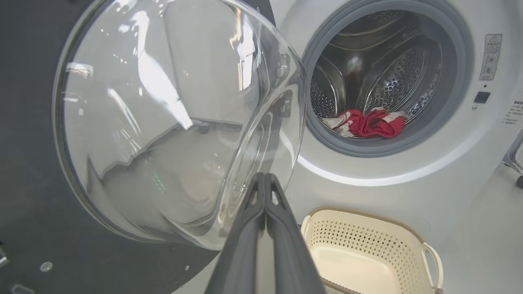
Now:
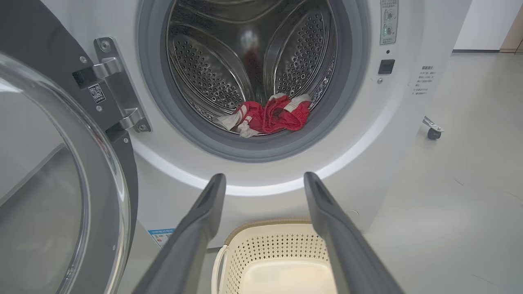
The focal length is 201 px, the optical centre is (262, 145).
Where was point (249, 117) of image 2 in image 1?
[351, 121]
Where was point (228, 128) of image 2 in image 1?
[331, 127]
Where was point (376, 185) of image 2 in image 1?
[454, 203]
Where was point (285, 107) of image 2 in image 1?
[383, 118]
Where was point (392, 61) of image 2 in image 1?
[488, 93]
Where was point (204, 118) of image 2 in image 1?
[316, 115]
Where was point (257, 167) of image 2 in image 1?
[350, 159]
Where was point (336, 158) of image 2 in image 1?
[422, 168]
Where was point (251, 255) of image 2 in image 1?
[322, 236]
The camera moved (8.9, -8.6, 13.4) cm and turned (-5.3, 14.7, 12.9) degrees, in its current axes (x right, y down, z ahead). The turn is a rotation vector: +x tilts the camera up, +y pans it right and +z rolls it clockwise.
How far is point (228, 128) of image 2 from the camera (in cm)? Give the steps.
Same point in image 1: (331, 127)
Lens distortion: small
Corrected for the turn = (331, 127) rotated by (5.3, -14.7, -12.9) degrees = (270, 101)
Disparity in x = 270 - 228 = 42 px
Pixels from centre = 270 - 262 = 8 px
Depth = (focal length * move right - pixels from centre * move ahead) / disparity = (201 * 8.9 - 8 * 13.4) / 42 = (1788.9 - 107.2) / 42 = 1681.7 / 42 = 40.0 cm
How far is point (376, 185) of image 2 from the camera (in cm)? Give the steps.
Same point in image 1: (454, 203)
Lens distortion: too large to triangulate
Estimated depth: about 41.7 cm
